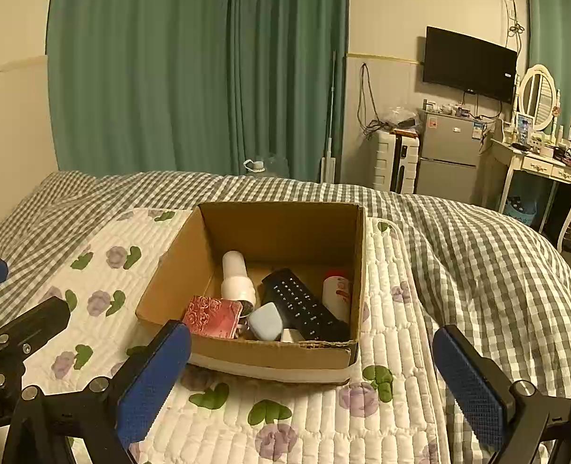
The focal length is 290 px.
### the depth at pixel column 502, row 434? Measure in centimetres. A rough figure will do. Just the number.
5

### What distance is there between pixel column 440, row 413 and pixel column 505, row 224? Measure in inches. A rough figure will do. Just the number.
12

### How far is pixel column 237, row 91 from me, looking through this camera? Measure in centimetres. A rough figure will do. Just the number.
211

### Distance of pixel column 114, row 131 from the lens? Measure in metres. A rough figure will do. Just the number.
1.14

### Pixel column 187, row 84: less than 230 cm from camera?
yes

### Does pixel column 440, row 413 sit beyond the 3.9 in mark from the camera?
yes

